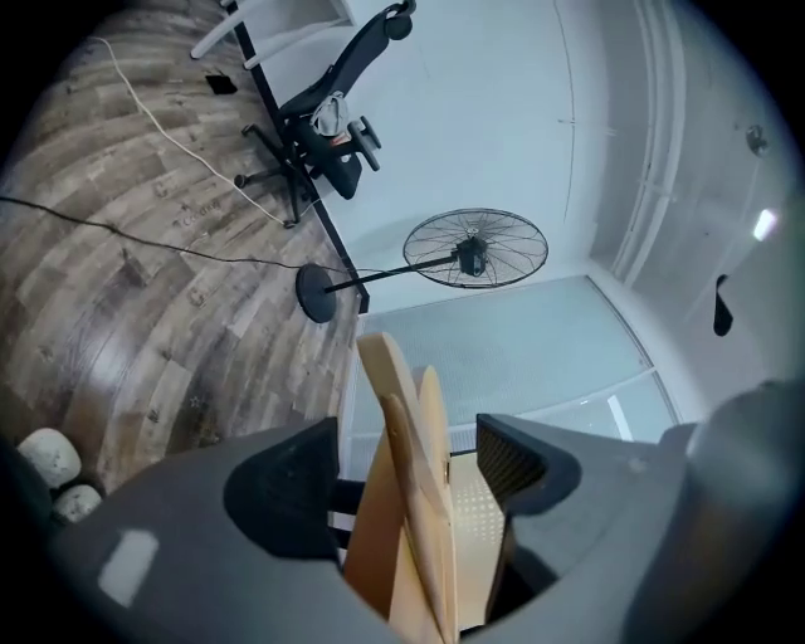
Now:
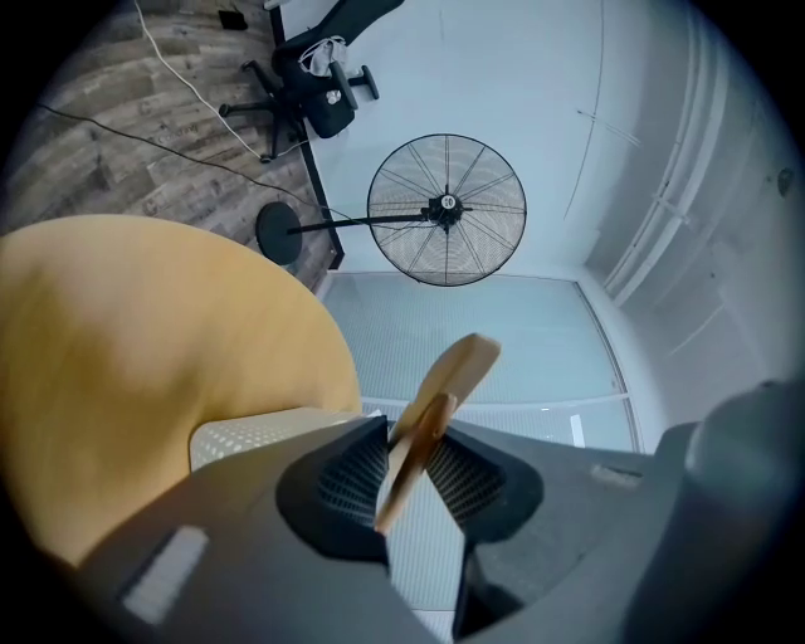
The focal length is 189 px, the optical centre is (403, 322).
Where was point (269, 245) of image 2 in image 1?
[312, 308]
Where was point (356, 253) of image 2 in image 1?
[381, 293]
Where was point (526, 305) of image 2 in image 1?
[548, 310]
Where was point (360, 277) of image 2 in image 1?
[389, 315]
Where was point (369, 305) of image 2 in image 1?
[409, 341]
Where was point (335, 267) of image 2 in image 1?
[364, 310]
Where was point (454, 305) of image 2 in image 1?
[486, 325]
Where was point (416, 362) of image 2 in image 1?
[469, 386]
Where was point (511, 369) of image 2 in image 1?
[551, 372]
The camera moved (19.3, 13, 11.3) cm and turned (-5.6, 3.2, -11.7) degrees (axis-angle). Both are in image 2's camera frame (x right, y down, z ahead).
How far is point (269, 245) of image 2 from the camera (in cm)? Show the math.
Same point in image 1: (312, 308)
Lens distortion: too large to triangulate
Depth by eye: about 88.5 cm
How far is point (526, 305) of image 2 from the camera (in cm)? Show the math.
Same point in image 1: (548, 310)
Lens distortion: too large to triangulate
Depth by eye: about 123.1 cm
